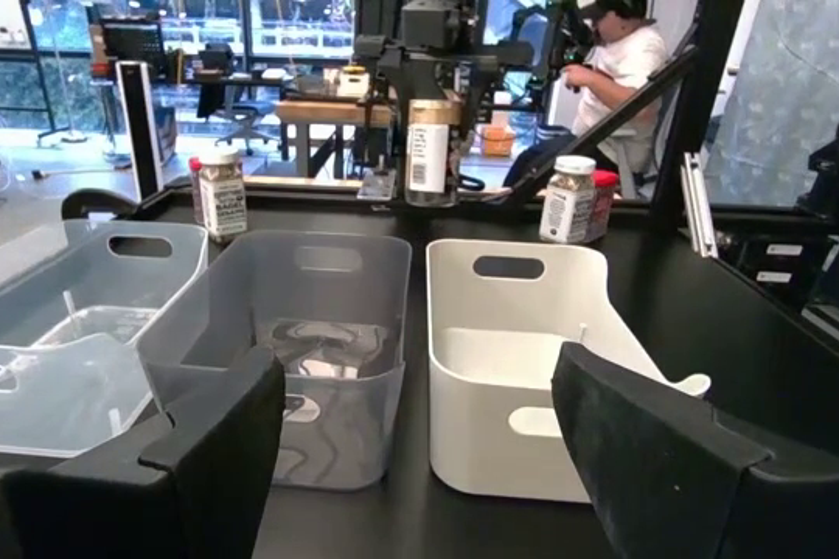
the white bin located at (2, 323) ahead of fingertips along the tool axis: 28.7 cm
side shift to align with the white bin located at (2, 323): left: 32.1 cm
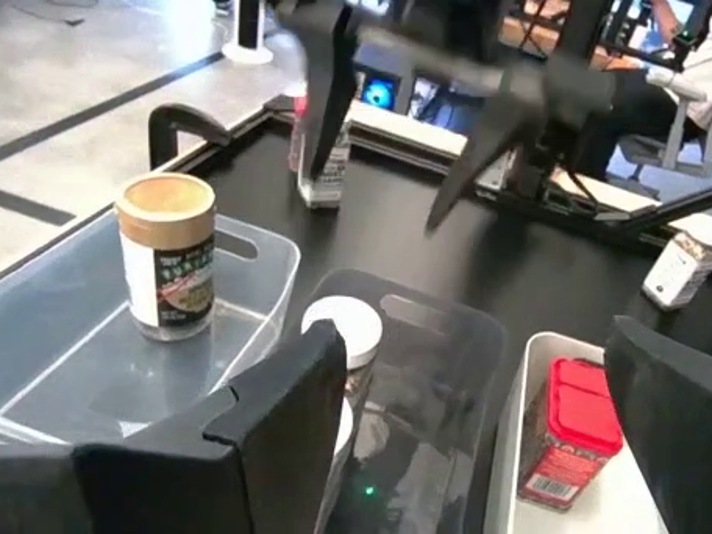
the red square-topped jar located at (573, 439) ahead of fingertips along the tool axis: 16.1 cm
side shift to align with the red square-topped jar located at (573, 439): right: 8.1 cm
